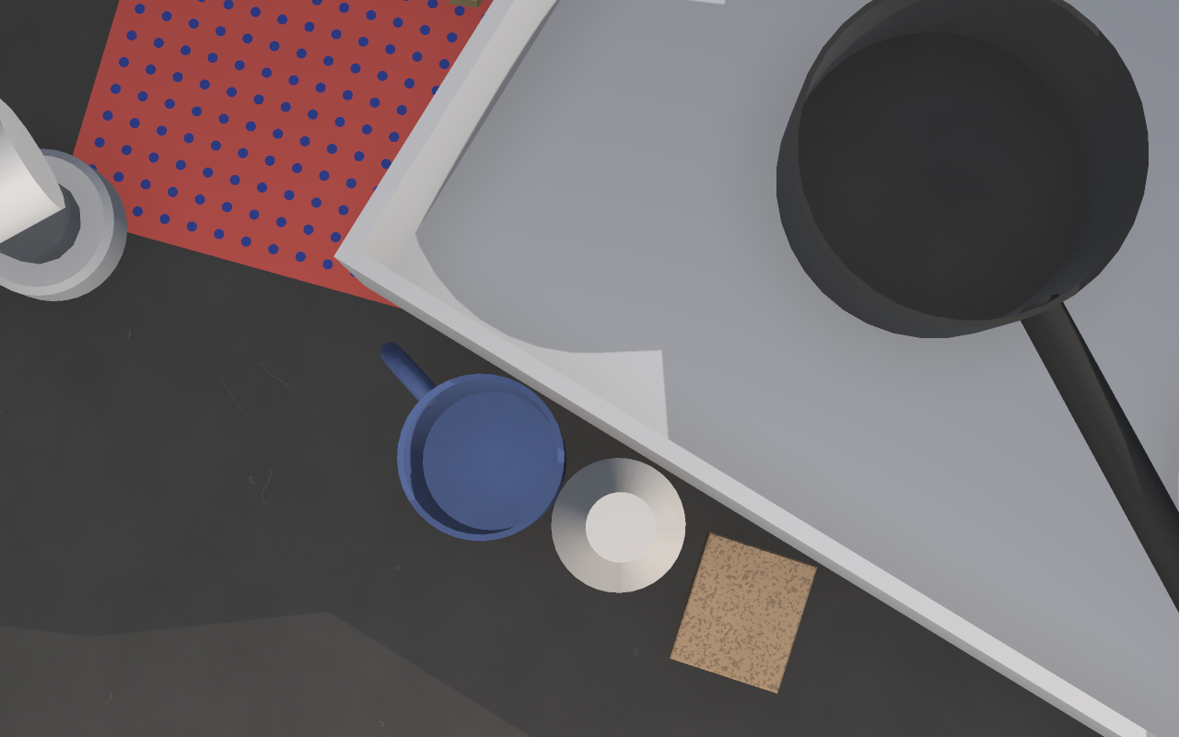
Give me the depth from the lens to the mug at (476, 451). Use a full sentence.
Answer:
In camera coordinates, the mug at (476, 451) has a depth of 95.2 cm.
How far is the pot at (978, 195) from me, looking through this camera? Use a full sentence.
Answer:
The distance between the camera and the pot at (978, 195) comes out to 95.7 cm.
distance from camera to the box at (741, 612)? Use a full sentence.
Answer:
The z-distance from the camera to the box at (741, 612) is 92.8 cm.
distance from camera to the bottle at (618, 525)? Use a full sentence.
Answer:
The bottle at (618, 525) sits 77.9 cm from the camera.
